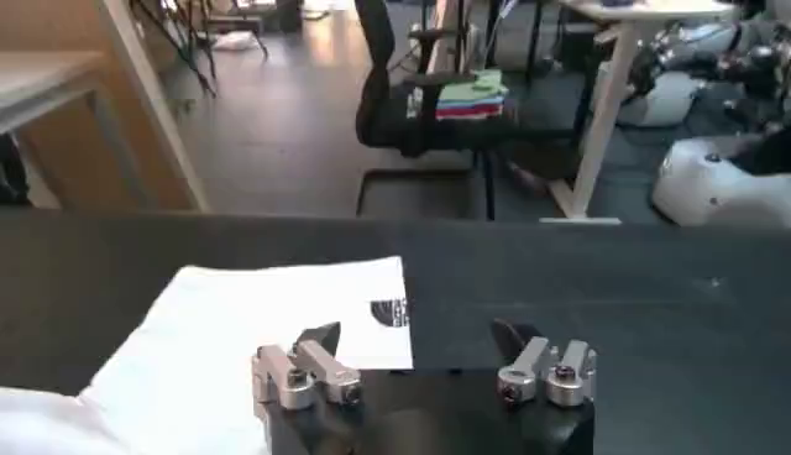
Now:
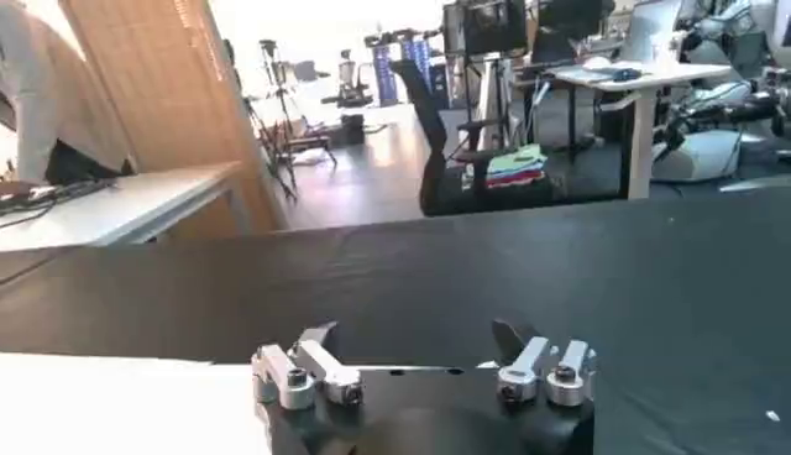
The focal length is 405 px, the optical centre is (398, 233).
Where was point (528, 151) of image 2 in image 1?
[487, 78]
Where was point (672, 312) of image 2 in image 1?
out of view
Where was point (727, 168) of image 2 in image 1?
[679, 116]
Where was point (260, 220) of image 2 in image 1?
[141, 137]
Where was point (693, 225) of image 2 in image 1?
[752, 301]
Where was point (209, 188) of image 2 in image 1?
[51, 89]
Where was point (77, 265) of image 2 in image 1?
out of view
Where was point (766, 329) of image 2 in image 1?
out of view
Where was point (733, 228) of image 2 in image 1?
out of view
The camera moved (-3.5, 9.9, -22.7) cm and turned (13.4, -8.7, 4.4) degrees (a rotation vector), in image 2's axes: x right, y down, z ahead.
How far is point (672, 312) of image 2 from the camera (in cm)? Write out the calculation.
In image 1: out of view, so can't triangulate
Estimated depth ≈ 34.1 cm
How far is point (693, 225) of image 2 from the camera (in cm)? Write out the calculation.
In image 1: (752, 301)
Lens distortion: small
Without the rotation = (752, 301) rotated by (-13.4, 8.7, -4.4) degrees = (920, 388)
Shift in x = 920 − 693 = 227 px
Pixels from centre = 920 − 398 = 522 px
Depth = (focal length × move right − pixels from centre × move ahead) / shift = (405 × (-3.5) − 522 × (-22.7)) / 227 = (-1417.5 − (-11849.4)) / 227 = 10431.9 / 227 = 46.0 cm
